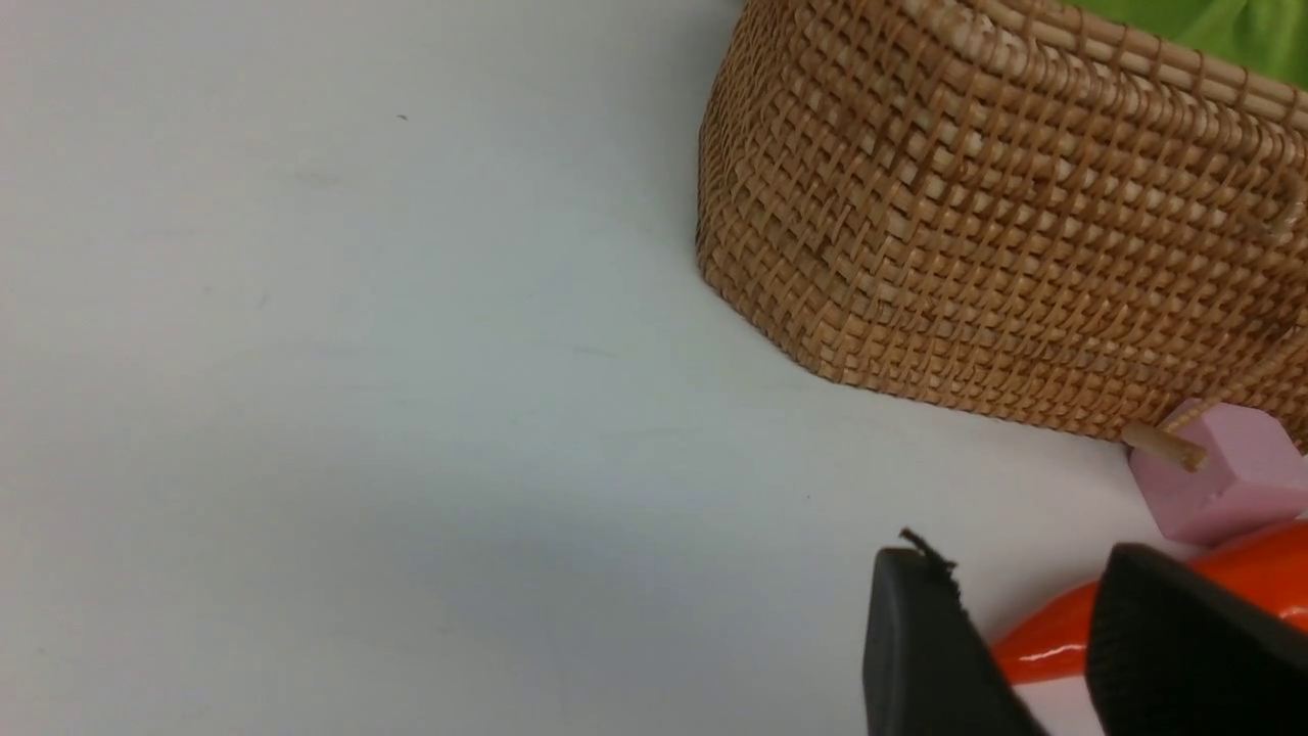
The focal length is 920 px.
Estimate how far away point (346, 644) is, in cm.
20.4
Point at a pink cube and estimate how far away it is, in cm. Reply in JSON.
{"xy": [1247, 492], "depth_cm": 28.8}
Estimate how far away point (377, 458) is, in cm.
23.9
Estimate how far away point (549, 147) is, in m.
0.359
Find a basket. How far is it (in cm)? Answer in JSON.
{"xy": [1006, 180], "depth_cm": 25.5}
